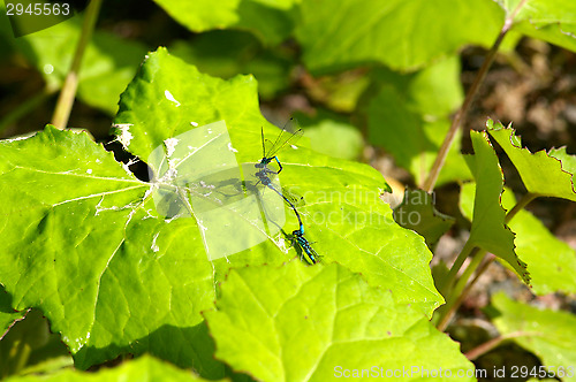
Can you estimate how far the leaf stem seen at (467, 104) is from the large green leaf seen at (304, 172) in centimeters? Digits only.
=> 11.9
